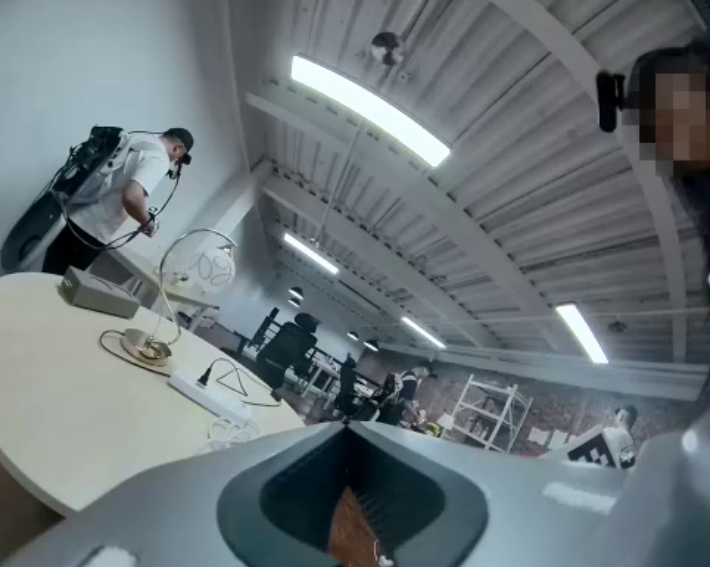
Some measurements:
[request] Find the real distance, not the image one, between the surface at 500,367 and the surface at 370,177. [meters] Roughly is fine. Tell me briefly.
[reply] Taking depth into account, the surface at 500,367 and the surface at 370,177 are 3.99 meters apart.
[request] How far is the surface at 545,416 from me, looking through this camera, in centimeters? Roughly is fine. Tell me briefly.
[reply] The surface at 545,416 appears at a camera distance of 237 centimeters.
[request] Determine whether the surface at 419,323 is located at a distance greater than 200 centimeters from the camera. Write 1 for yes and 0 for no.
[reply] 1
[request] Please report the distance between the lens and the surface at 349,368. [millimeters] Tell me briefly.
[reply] Relative to the camera, the surface at 349,368 sits at a depth of 3433 millimeters.
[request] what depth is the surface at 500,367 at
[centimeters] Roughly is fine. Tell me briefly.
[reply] Along the camera's viewing axis, the surface at 500,367 is 364 centimeters out.
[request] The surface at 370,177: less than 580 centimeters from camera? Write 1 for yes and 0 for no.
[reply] 1
